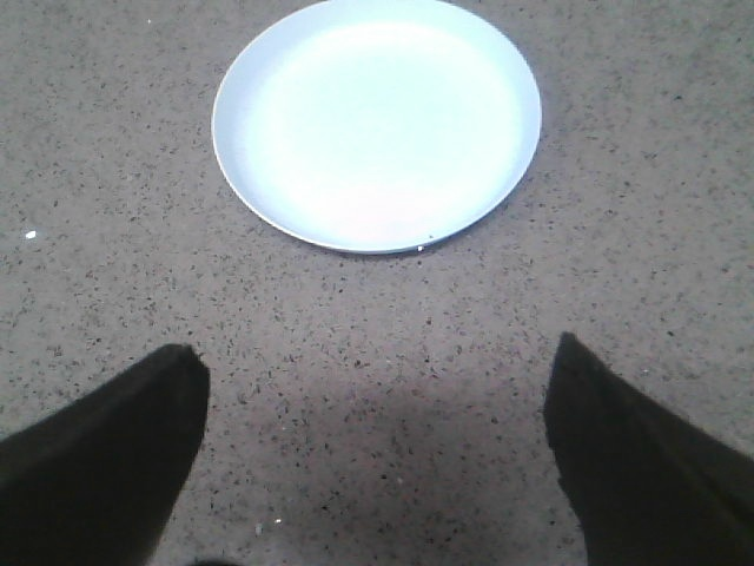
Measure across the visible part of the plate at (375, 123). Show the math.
Physical size ≈ 18.1 cm
Opposite edges: (212, 126), (540, 126)
Size in pixels = 540 - 212 = 328 px
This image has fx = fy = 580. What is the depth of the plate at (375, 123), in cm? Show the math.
Distance from the camera = focal length · physical size / size in pixels = 580 · 18.1 / 328 = 32.0 cm
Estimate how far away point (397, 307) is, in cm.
29.1
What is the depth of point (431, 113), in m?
0.35
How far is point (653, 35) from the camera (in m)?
0.36
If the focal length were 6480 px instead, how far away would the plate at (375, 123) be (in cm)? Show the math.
Distance from the camera = focal length · physical size / size in pixels = 6480 · 18.1 / 328 = 357.6 cm
